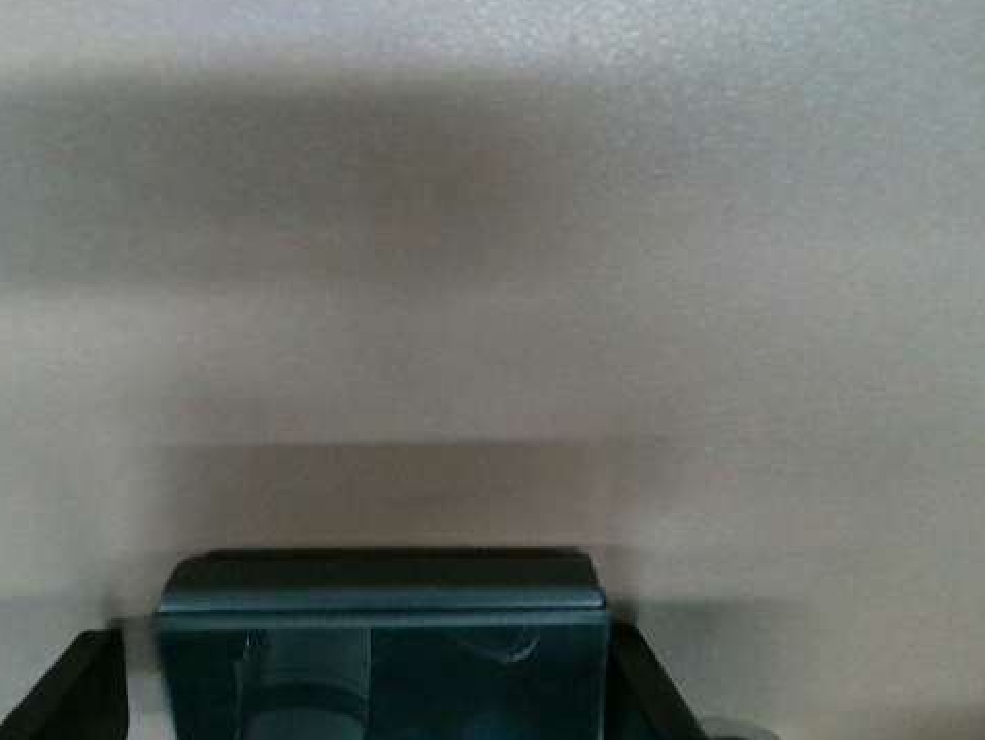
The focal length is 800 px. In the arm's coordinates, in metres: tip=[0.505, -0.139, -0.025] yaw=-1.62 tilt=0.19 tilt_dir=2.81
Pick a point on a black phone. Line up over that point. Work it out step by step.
Black phone: at (378, 697)
Where the gripper would land: (360, 641)
Offset right in the image ≈ 0.007 m
Offset up in the image ≈ 0.015 m (measured in the arm's xy plane; from this camera angle, the point appears below the landing spot)
Image right, in the arm's axes = (cos(yaw), sin(yaw)) = (cos(-1.62), sin(-1.62)) = (-0.049, -0.999)
Image up, in the arm's axes = (-sin(yaw), cos(yaw)) = (0.999, -0.049)
Move = offset right × image right + offset up × image up = 0.007 × (-0.049, -0.999) + 0.015 × (0.999, -0.049) = (0.015, -0.008) m
Goal = tip + move = (0.505, -0.139) + (0.015, -0.008) = (0.520, -0.147) m
Length of the move = √(0.015² + (-0.008)²) = 0.017 m
Lined up before moving (within 0.02 m)? 0.017 < 0.02, so yes
